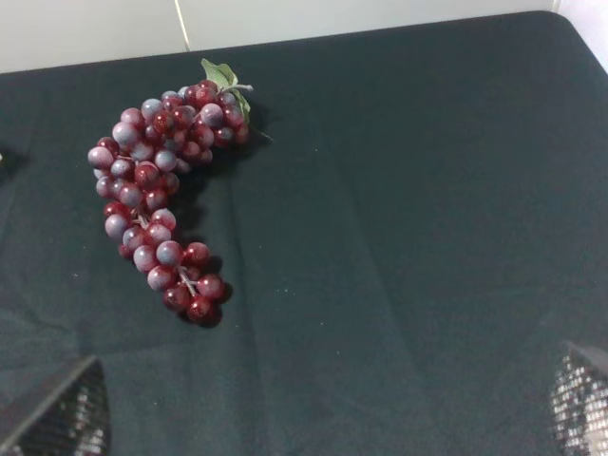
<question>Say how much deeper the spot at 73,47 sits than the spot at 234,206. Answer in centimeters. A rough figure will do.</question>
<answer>Roughly 15 centimeters.</answer>
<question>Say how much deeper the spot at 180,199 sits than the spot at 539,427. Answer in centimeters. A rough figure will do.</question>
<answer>Roughly 14 centimeters.</answer>
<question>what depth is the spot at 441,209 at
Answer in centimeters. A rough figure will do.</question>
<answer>Around 47 centimeters.</answer>
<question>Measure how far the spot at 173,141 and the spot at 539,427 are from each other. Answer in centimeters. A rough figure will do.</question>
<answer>Looks like 34 centimeters.</answer>
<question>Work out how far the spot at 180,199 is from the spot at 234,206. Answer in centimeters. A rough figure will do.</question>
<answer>About 5 centimeters apart.</answer>
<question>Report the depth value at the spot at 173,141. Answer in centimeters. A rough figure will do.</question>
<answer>I'd estimate 48 centimeters.</answer>
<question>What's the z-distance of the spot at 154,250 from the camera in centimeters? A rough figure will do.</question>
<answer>The depth is 42 centimeters.</answer>
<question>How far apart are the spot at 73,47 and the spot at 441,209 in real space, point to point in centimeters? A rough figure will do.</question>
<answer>It comes to 44 centimeters.</answer>
